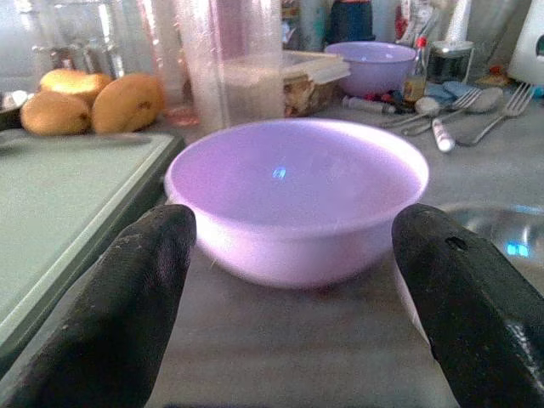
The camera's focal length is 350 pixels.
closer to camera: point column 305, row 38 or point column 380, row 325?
point column 380, row 325

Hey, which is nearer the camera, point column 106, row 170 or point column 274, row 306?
point column 274, row 306

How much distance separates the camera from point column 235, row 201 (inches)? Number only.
9.2

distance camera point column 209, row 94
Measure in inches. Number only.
12.6

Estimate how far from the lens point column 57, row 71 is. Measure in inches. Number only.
18.8

